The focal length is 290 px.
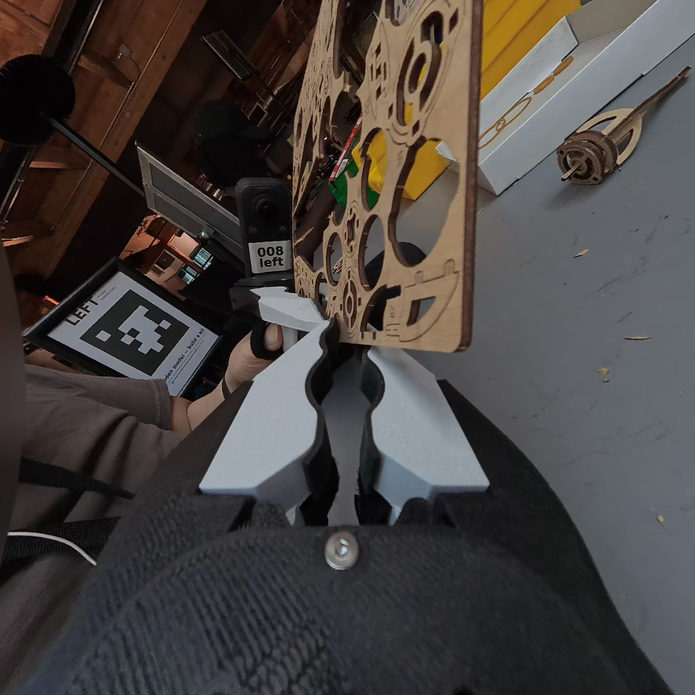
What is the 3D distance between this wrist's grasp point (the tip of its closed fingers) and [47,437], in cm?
27.3

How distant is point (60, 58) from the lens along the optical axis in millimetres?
2608

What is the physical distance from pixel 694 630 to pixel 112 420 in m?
0.378

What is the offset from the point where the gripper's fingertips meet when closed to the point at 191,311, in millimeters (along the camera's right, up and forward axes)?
(-407, 80, 610)

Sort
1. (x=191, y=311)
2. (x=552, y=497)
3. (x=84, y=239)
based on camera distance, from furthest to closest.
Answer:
(x=84, y=239) → (x=191, y=311) → (x=552, y=497)

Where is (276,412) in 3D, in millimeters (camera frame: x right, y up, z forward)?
(-20, -18, 83)

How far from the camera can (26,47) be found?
8.946 feet

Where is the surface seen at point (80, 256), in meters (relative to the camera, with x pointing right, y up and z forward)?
(-4.308, 1.477, 4.712)

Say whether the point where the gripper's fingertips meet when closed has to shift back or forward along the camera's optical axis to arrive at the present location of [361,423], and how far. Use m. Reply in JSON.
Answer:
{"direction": "forward", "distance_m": 0.056}

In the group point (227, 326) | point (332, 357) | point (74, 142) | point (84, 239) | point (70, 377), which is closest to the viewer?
point (332, 357)

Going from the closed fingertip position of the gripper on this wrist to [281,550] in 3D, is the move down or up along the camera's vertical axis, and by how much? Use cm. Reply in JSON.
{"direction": "down", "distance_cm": 4.8}

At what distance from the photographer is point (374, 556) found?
4.9 cm

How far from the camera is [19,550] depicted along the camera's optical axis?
0.182 m

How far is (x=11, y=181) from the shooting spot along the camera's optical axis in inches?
118.95

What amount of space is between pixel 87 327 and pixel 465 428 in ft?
2.608

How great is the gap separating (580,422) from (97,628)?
5.66 inches

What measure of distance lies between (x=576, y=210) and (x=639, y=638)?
20.0cm

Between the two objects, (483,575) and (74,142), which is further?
(74,142)

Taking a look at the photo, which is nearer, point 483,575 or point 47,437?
point 483,575

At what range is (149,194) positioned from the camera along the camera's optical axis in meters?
0.666

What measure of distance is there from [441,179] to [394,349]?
39.1cm

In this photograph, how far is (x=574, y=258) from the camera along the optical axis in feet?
0.519

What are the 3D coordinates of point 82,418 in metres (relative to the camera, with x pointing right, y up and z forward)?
(-0.245, -0.065, 0.269)

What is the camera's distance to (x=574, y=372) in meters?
0.123

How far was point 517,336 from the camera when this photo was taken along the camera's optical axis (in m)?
0.155

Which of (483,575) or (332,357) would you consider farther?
(332,357)

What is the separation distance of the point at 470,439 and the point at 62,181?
625.5cm
